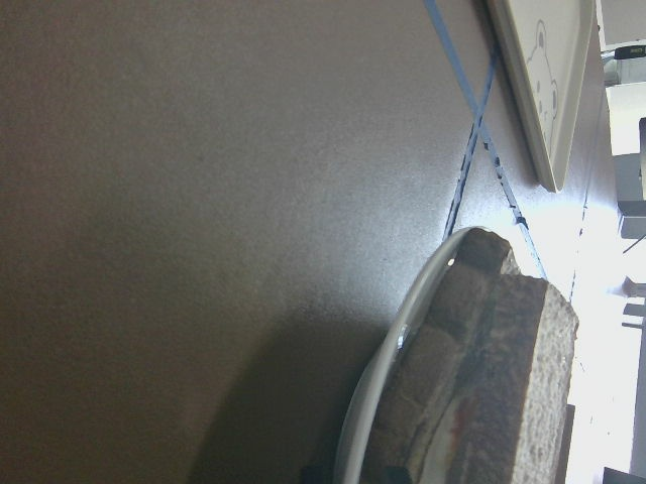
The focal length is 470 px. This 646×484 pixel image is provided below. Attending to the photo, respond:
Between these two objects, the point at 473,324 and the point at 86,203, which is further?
the point at 473,324

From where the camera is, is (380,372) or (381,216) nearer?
(380,372)

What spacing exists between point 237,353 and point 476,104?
216mm

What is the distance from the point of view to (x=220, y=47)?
12.4cm

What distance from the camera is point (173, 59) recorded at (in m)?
0.113

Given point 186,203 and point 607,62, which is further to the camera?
point 607,62

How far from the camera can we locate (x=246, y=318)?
0.452 feet

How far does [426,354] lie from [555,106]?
37.3 centimetres

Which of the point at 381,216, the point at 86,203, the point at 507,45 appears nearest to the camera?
the point at 86,203

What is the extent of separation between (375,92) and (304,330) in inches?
3.85

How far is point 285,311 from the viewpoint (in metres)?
0.151

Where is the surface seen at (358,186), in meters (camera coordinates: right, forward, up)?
(0.014, 0.181, 0.023)

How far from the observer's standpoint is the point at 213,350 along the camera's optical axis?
129 millimetres

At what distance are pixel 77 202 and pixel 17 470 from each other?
0.177ft

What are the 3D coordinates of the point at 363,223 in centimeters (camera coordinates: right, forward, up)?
(1.6, 18.6, 0.8)

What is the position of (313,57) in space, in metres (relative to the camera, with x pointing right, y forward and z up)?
(-0.003, 0.155, 0.062)

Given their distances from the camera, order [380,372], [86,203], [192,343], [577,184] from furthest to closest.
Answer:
1. [577,184]
2. [380,372]
3. [192,343]
4. [86,203]

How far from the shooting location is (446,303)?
165 mm

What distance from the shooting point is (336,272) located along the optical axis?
6.82 inches

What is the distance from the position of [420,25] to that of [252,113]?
11.9 centimetres

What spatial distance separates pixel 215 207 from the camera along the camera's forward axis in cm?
12.6

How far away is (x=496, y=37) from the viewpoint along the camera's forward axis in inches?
11.71

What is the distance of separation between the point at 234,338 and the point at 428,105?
151mm
